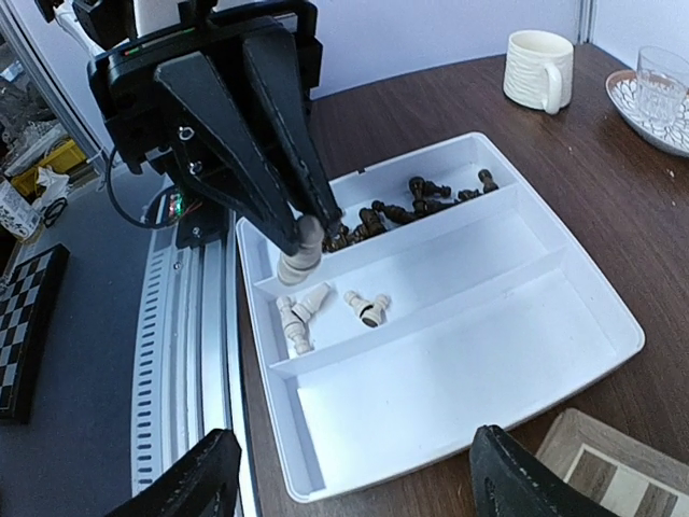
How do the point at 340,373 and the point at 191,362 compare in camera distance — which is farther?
the point at 191,362

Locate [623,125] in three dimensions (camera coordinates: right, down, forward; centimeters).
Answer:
(37.5, -17.8, 38.1)

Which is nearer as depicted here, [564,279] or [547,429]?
[547,429]

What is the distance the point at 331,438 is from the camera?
24.9cm

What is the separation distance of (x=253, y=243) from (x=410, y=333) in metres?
0.179

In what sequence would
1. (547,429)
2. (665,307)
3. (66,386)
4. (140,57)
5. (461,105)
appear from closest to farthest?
(140,57)
(547,429)
(665,307)
(66,386)
(461,105)

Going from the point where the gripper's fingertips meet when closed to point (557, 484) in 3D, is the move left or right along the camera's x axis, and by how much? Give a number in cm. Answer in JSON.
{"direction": "right", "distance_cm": 4.2}

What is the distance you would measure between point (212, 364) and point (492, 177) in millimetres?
332

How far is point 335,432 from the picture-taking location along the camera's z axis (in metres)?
0.251

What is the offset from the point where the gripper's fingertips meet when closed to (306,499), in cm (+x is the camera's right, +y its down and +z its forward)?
(-2.9, 9.8, 10.1)

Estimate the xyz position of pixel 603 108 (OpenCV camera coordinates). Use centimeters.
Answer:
(36.4, -21.2, 40.8)

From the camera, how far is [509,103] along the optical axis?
448 mm

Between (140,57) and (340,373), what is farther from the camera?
(340,373)

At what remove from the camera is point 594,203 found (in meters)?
0.322

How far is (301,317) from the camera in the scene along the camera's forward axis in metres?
0.306

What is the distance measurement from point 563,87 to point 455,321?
13.89 inches

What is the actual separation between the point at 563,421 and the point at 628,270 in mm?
166

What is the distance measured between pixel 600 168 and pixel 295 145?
39.1cm

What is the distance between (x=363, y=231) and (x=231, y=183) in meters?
0.210

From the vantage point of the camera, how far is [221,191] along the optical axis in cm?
13.9

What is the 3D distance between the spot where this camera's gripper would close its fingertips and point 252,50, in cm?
13.4

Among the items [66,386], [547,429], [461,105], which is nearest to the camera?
[547,429]

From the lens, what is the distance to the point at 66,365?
0.340 m

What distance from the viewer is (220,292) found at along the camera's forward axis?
358 mm

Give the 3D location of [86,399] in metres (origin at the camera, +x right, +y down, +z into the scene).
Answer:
(-0.289, 0.157, 0.308)

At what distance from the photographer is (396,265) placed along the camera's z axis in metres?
0.328

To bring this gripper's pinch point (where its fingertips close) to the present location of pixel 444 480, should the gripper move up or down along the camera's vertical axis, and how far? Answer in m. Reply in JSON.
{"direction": "down", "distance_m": 0.103}
